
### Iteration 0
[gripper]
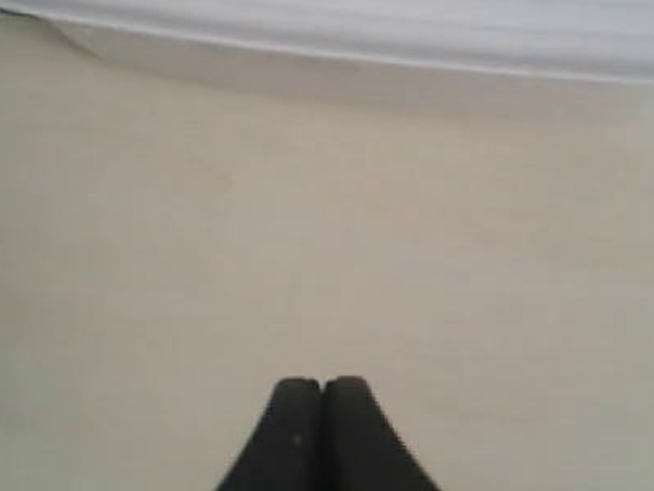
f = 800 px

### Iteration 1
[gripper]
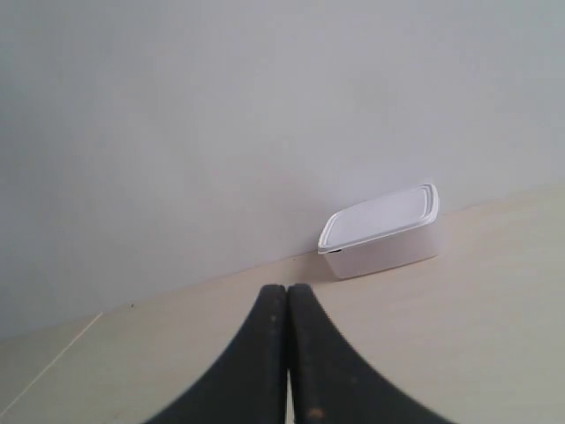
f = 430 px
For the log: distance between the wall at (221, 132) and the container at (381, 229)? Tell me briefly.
Estimated: 310mm.
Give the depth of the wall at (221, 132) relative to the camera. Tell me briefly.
About 730mm from the camera.
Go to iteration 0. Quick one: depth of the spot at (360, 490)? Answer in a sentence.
Its depth is about 86mm.
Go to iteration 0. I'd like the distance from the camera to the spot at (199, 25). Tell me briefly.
Depth: 153mm.
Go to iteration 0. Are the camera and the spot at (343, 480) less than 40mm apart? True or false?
False
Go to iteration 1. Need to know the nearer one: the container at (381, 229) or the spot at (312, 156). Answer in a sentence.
Pretty sure it's the container at (381, 229).
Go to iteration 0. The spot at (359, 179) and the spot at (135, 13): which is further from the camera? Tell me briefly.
Probably the spot at (359, 179).
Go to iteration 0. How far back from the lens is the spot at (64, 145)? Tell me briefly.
220mm or so.
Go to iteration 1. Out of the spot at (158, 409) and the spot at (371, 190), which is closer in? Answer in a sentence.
It looks like the spot at (158, 409) is nearer.
